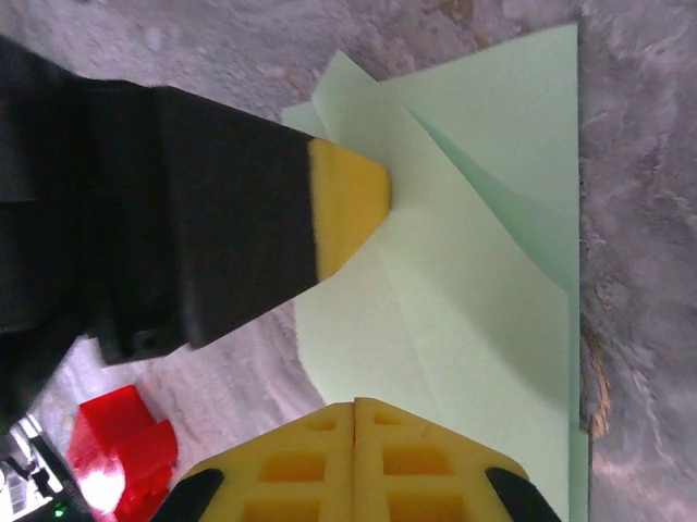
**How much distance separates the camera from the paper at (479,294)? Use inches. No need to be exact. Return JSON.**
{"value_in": 5}

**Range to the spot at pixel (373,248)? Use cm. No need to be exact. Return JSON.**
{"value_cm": 14}

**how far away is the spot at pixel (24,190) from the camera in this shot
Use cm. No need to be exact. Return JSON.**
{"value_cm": 6}

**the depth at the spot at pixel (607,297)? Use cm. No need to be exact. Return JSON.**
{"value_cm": 10}

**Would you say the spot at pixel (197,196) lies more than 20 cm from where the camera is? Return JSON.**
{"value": false}

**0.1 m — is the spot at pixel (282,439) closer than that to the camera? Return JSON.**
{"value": true}

